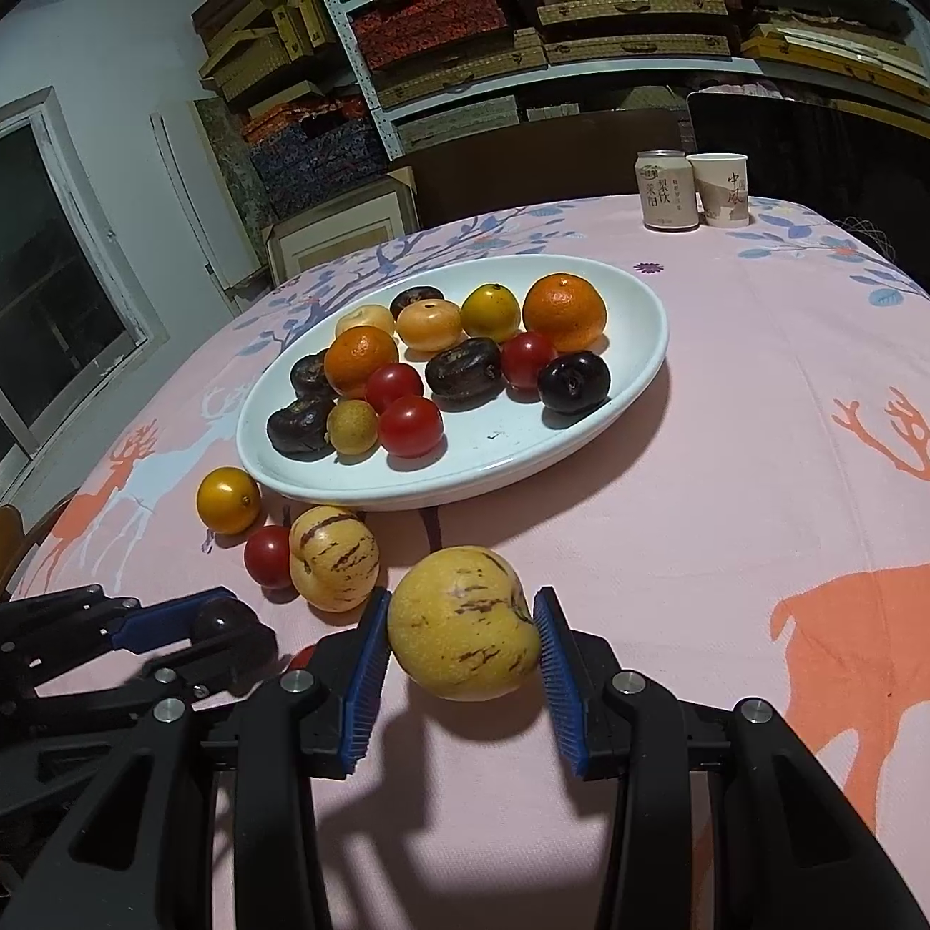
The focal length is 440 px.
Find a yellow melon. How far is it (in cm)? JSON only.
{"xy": [463, 623], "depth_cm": 9.6}
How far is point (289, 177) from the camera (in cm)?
127.5
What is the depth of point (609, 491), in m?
0.17
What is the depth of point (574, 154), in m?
0.95
